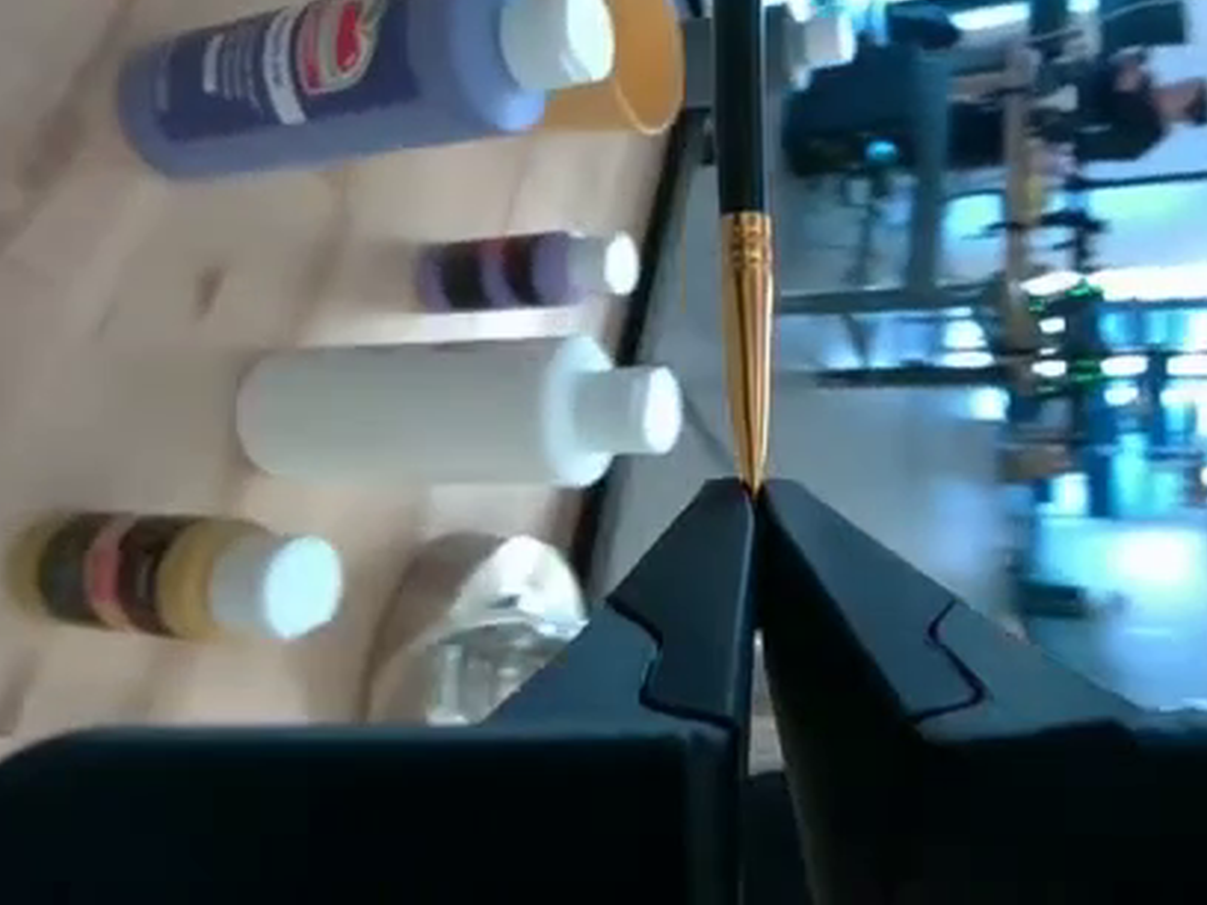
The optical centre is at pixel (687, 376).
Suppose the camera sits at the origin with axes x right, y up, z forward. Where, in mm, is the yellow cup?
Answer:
(-24, 122, 452)
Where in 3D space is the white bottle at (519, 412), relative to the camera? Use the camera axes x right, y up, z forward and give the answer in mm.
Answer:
(-50, -14, 297)
